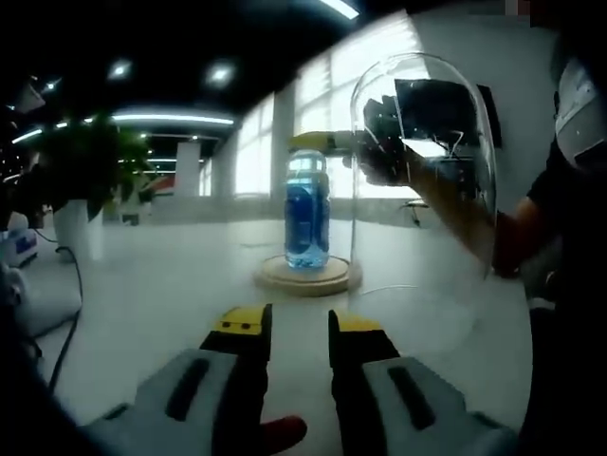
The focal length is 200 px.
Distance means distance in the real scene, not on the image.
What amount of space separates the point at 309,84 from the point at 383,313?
2.79 meters

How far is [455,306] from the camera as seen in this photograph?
0.648 feet

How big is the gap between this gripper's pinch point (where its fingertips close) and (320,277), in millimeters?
160

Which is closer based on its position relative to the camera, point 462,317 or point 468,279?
point 462,317

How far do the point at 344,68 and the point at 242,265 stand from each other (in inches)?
91.01

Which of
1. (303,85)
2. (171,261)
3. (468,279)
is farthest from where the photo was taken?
(303,85)

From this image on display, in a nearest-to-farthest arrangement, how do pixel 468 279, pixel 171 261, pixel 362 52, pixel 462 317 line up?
pixel 462 317
pixel 468 279
pixel 171 261
pixel 362 52

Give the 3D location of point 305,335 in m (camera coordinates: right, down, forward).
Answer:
(-0.003, 0.113, 0.178)

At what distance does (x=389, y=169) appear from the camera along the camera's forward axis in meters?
0.30

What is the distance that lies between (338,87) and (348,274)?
2217mm

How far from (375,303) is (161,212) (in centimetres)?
119.4

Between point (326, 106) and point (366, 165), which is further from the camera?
point (326, 106)

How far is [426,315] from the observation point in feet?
0.64

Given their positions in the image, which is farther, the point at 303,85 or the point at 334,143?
the point at 303,85

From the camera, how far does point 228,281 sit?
31.5 cm

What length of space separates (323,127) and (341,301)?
2186mm

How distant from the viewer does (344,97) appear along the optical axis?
1.81 m

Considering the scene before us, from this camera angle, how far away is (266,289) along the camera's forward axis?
0.29 m

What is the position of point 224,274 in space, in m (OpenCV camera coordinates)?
(-0.160, 0.098, 0.348)

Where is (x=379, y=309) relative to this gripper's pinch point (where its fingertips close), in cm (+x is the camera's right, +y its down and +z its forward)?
(9.3, 6.0, 10.4)

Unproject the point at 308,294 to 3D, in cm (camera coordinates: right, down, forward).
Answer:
(-0.1, 9.6, 25.5)

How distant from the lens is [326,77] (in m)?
1.97

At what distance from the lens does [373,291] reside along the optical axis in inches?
11.24

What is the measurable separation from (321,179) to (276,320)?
0.667 ft

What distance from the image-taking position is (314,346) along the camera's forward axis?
161mm

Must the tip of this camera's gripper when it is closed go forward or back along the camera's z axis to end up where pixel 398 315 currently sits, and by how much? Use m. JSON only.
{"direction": "forward", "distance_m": 0.081}

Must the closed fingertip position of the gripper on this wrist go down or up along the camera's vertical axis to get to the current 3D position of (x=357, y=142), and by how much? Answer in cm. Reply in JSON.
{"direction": "up", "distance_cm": 17.5}
